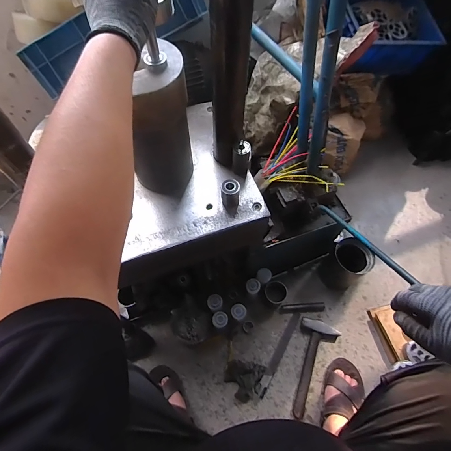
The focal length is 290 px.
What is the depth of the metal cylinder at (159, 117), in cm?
56.7
